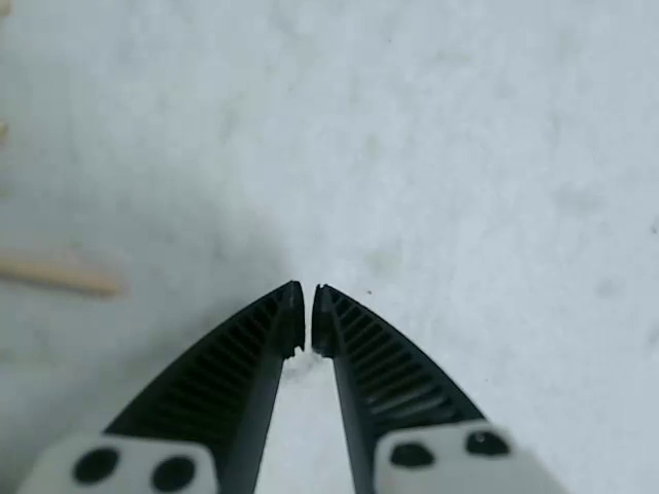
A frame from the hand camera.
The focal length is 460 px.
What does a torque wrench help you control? It helps you control how tightly a bolt or nut is turned.
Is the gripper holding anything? No, there is nothing between its fingers.
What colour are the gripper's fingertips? Black
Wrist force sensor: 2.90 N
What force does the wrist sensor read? The wrist sensor reads 2.90 N.
Point x=462, y=471 — depth? In cm, please. Roughly is fine. Use a full sentence. Point x=462, y=471 has a depth from the camera of 7 cm.
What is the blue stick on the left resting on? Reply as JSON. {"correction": "The stick on the left is tan, not blue", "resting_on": "a pale, speckled surface"}
From this vantage point, how far off is the spot located at x=57, y=272? In cm, please. Roughly is fine. Use a full sentence. The scene depth at the spot located at x=57, y=272 is 12 cm.
